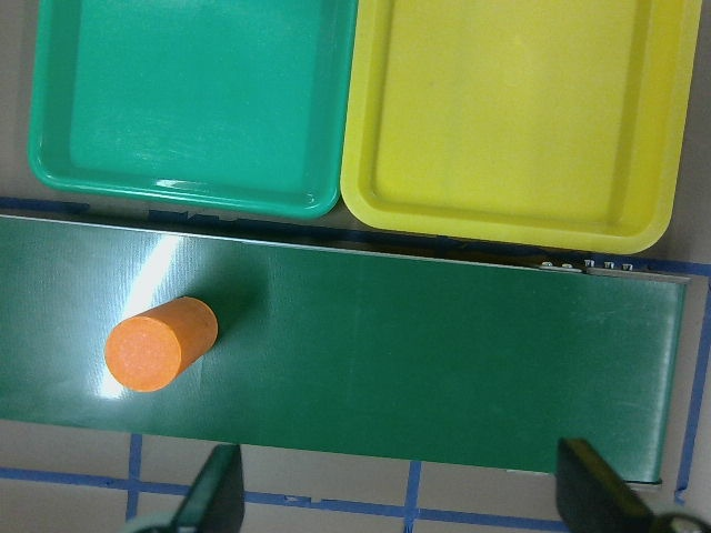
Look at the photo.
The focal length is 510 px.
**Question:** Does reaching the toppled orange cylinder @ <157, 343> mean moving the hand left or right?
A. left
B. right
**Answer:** A

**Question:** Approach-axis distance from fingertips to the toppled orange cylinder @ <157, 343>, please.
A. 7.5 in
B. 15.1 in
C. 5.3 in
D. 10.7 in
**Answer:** C

